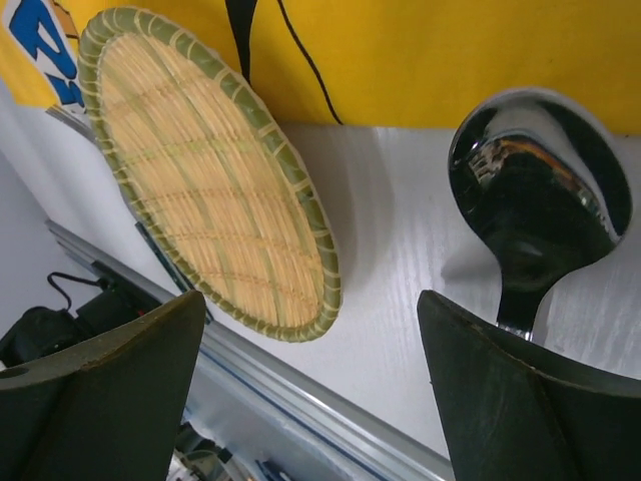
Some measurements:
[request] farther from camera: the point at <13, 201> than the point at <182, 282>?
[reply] yes
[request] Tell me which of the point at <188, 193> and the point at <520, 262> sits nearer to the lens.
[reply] the point at <520, 262>
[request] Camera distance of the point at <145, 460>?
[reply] 9.8 cm
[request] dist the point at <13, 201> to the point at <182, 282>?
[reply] 53.0 cm
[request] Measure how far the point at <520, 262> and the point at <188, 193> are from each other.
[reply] 17.7 cm
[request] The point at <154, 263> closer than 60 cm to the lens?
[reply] yes
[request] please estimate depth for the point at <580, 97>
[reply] 8.5 cm
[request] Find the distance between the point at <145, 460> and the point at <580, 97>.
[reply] 13.4 cm
